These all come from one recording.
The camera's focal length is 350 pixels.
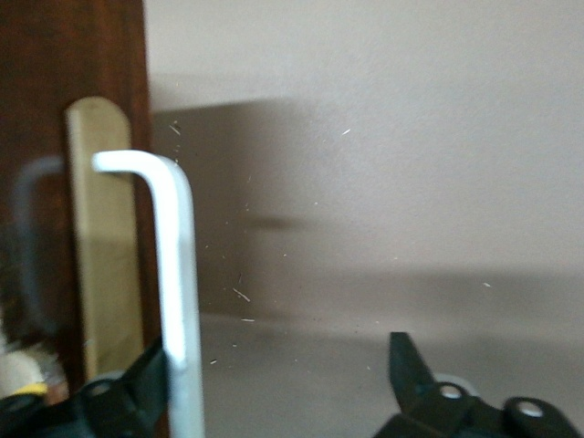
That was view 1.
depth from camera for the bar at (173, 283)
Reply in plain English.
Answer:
12.9 centimeters from the camera.
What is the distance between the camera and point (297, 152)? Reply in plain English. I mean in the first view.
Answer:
It's roughly 26.5 centimeters from the lens.
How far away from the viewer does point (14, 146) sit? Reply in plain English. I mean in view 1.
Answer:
Close to 12.0 centimeters.
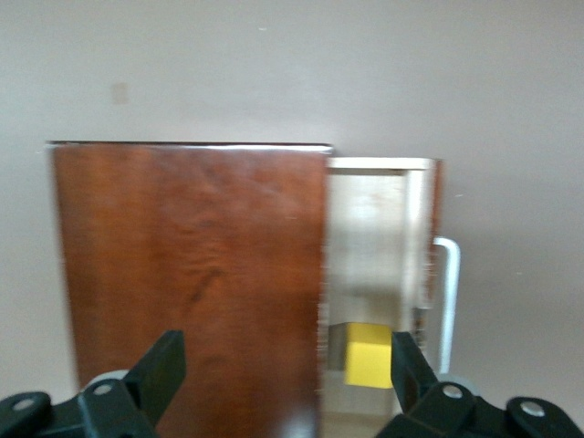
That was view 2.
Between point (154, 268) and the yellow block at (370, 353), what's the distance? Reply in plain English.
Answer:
I'd say 23.1 centimeters.
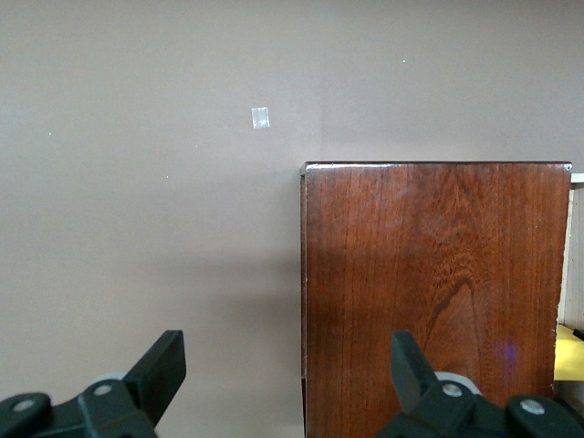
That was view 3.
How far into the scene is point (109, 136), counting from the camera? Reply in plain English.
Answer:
Roughly 52.5 centimeters from the viewpoint.
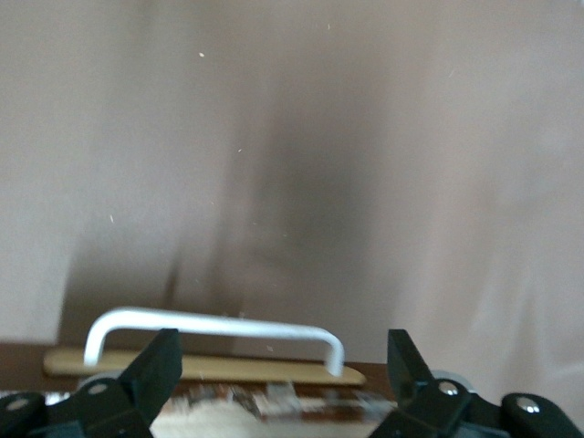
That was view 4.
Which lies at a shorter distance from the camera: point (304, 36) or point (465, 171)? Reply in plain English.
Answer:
Closer: point (304, 36)
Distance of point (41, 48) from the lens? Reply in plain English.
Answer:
The depth is 32.7 centimeters.
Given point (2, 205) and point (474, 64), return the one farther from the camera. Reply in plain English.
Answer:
That's point (474, 64).
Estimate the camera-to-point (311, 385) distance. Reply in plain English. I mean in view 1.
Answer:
Maybe 27.7 centimeters.
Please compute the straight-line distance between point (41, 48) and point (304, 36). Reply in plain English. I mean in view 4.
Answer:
They're about 26.0 centimeters apart.
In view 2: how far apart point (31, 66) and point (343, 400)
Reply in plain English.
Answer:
About 70.5 centimeters, straight-line.
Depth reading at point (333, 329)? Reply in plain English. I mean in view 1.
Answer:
26.9 centimeters.
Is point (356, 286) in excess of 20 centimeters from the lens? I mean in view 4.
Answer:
Yes
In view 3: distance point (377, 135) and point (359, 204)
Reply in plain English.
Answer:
~23.8 centimeters
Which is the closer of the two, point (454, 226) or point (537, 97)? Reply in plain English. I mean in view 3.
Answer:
Point (454, 226), I think.
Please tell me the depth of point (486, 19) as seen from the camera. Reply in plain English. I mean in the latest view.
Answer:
Roughly 46.3 centimeters from the viewpoint.
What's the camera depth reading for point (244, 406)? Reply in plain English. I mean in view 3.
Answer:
Its depth is about 57.8 centimeters.
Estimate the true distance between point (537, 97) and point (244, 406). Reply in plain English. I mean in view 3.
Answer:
About 66.9 centimeters.
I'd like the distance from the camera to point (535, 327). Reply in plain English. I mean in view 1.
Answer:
Point (535, 327) sits about 23.3 centimeters away.
